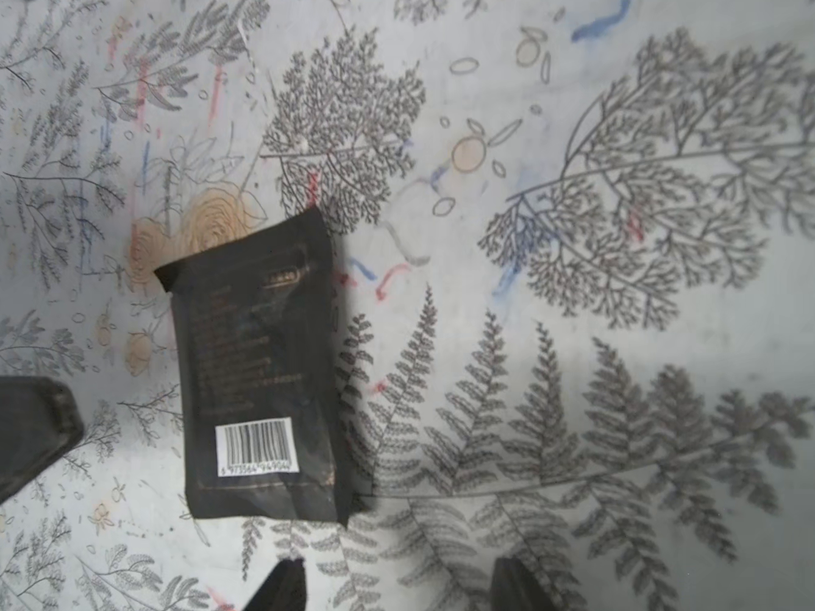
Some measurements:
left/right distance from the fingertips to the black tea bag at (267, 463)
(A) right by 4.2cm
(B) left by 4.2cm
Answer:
(B)
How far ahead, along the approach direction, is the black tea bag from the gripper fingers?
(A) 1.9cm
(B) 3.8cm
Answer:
(B)
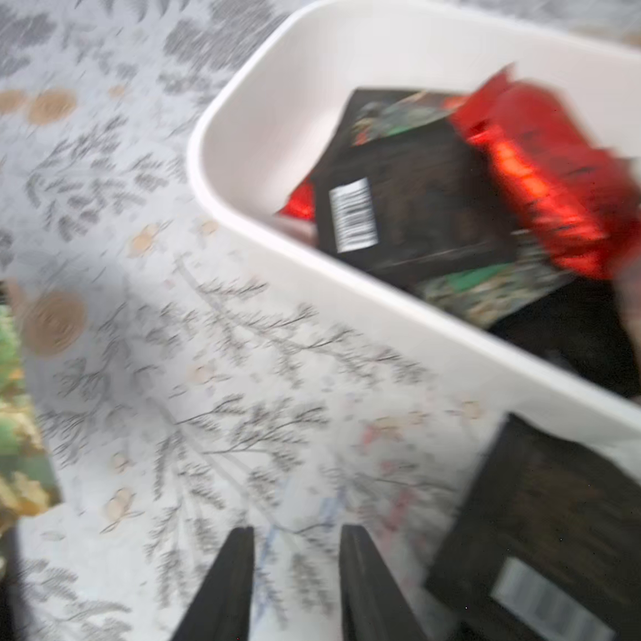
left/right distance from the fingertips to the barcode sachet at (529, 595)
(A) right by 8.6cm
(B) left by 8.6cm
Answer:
(A)
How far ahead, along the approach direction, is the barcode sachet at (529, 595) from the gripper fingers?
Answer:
2.2cm.
